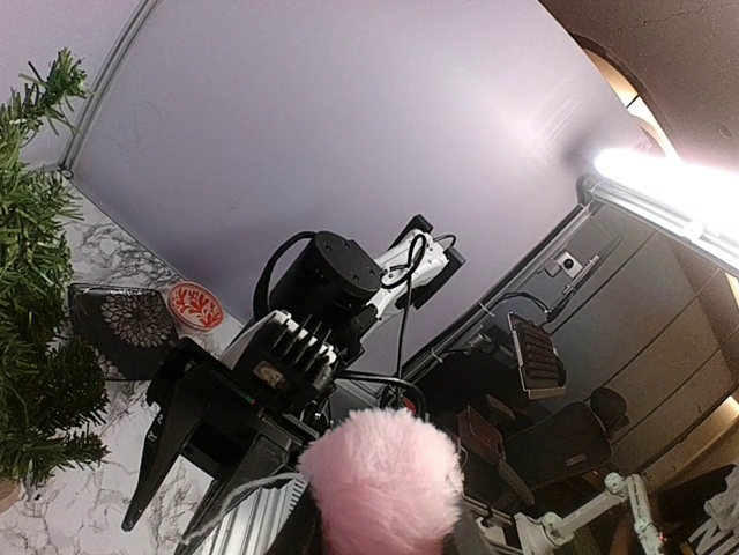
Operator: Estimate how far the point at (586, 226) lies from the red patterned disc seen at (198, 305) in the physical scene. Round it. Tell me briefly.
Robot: Best guess: 33in.
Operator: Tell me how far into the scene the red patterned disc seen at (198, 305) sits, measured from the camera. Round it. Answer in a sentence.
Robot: It's 28in away.
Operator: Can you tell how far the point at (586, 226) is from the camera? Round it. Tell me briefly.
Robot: Roughly 30in from the viewpoint.
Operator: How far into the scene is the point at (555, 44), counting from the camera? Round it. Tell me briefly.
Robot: Somewhere near 25in.
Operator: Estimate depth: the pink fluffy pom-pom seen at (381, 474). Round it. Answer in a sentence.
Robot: The camera is 3in from the pink fluffy pom-pom seen at (381, 474).
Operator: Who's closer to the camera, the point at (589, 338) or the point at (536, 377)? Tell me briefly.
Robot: Closer: the point at (536, 377)
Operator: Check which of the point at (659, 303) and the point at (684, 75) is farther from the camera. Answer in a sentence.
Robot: The point at (659, 303) sits farther back.
